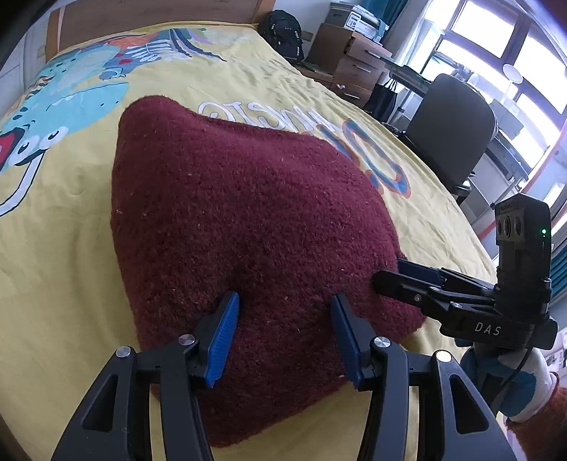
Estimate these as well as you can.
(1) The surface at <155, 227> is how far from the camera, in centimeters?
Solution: 11.0 cm
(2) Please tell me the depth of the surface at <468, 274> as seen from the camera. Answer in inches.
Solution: 10.8 in
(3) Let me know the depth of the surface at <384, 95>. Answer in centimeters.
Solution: 129.1 cm
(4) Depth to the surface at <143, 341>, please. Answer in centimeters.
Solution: 9.4 cm
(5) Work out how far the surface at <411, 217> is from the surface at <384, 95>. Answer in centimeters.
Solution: 149.8 cm
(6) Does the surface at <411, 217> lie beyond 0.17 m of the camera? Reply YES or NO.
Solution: YES
